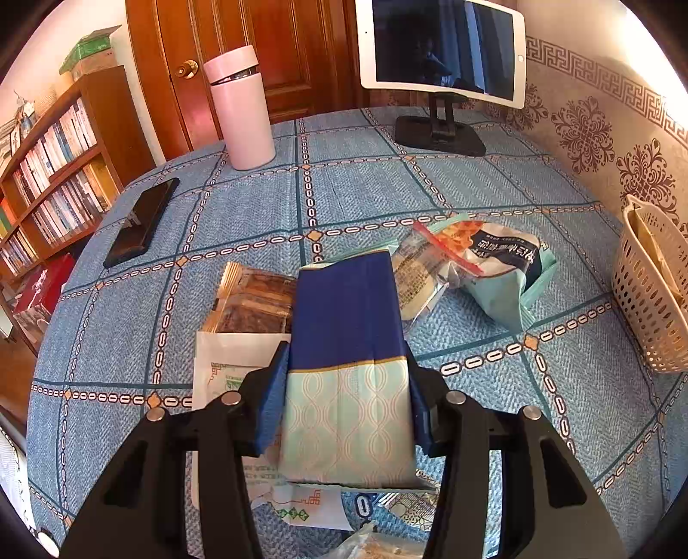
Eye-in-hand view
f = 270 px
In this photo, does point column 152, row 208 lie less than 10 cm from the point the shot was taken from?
no

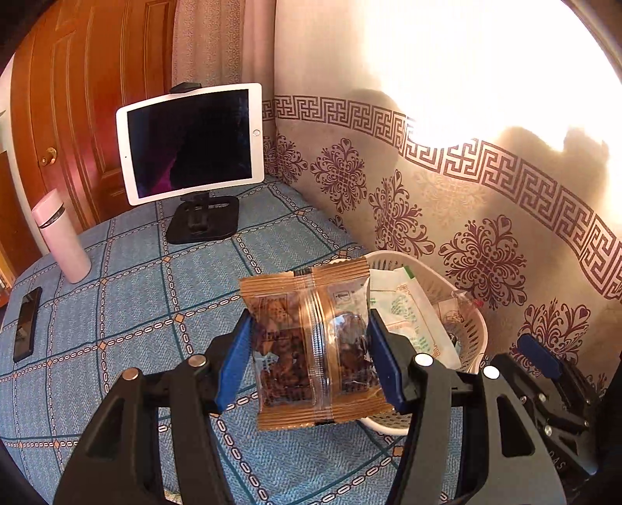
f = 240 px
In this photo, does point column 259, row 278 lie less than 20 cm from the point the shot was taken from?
yes

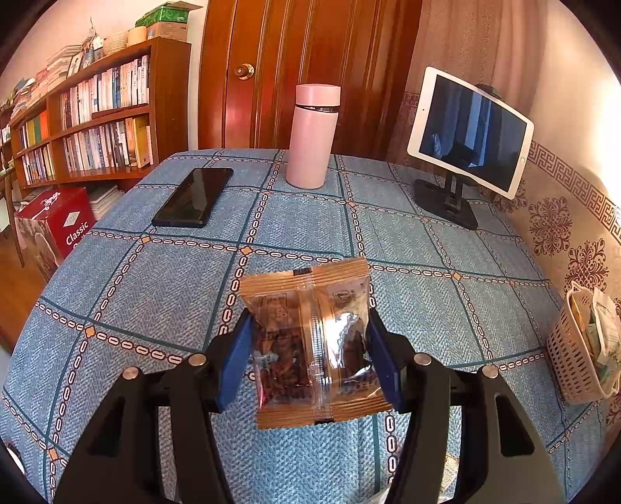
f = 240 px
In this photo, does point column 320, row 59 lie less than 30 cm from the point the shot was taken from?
no

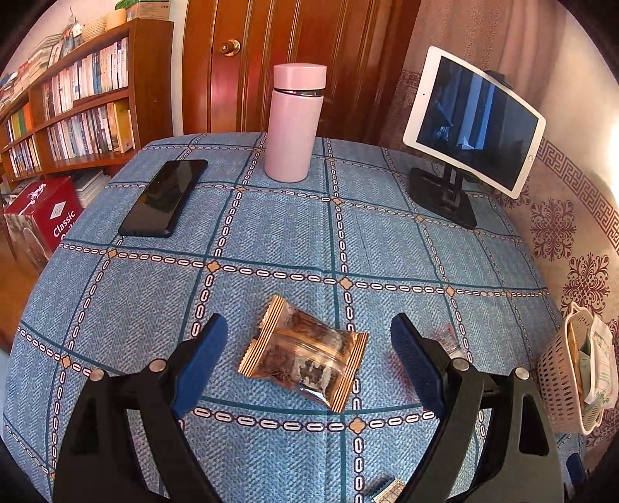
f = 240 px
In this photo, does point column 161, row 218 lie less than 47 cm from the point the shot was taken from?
yes

